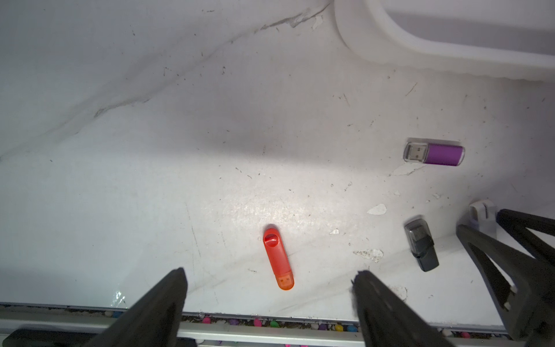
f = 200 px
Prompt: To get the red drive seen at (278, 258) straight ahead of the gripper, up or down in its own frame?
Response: Down

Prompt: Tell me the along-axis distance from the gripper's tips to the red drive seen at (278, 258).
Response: About 72 mm

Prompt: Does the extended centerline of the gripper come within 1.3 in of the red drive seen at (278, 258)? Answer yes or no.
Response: No

